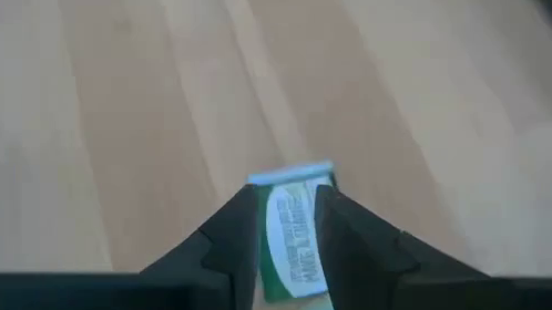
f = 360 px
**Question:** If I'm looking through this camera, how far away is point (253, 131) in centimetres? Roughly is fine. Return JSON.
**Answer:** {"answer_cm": 16}

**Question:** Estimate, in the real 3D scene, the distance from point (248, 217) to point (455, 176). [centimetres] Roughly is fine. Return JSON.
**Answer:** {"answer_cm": 12}

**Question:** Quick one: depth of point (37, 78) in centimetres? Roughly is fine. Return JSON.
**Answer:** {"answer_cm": 16}

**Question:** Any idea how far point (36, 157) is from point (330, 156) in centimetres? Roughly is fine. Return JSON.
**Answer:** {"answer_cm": 13}

